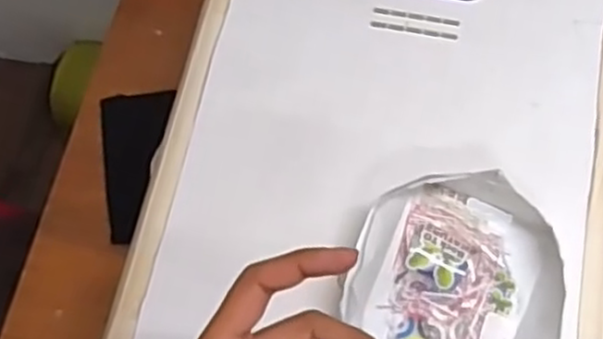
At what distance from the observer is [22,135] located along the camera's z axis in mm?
1786

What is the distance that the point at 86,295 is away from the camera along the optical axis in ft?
2.495

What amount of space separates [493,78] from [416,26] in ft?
0.291

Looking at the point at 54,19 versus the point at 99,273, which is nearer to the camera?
the point at 99,273

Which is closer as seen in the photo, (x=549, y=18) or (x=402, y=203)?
(x=402, y=203)

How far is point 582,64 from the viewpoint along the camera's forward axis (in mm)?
631

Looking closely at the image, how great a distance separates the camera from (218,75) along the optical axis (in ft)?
2.169

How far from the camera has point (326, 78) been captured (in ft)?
2.160

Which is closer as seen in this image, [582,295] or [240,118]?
[582,295]

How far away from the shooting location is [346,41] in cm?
66.7

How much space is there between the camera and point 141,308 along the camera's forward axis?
593 millimetres

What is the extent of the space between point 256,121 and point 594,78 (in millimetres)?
309

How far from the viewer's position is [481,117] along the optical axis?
2.056 feet

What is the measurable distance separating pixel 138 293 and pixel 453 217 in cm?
26.5

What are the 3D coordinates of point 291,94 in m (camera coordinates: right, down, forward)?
(-0.007, -0.069, 0.656)

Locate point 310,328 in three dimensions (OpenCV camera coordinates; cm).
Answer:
(0.5, 7.5, 34.0)

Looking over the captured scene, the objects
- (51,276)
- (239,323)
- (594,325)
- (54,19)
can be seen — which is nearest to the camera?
(239,323)

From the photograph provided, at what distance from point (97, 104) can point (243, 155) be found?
0.279 m

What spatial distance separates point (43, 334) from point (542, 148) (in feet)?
1.707

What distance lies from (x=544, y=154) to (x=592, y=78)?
0.089 metres

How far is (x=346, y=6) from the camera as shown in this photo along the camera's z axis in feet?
2.226

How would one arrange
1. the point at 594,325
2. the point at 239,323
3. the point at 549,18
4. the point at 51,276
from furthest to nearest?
the point at 51,276
the point at 549,18
the point at 594,325
the point at 239,323

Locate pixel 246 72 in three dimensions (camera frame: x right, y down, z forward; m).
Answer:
(-0.049, -0.090, 0.662)
